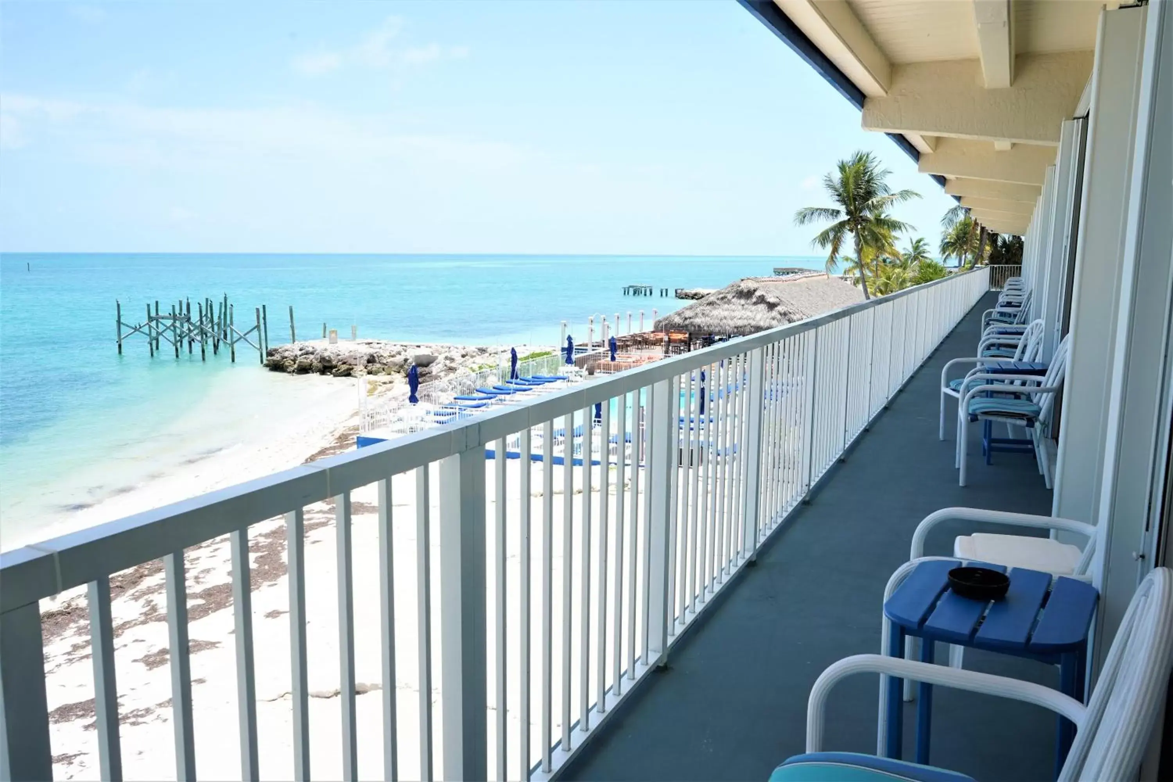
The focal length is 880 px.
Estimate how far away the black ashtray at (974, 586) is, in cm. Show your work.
Edge pixels: (948, 580), (1009, 587)
True size ≈ 14.8 cm
Apparent size = √((1009 − 948)² + (587 − 580)²) = 61 px
Depth = focal length × true size ÷ apparent size = 880 × 14.8 ÷ 61 = 213.5 cm
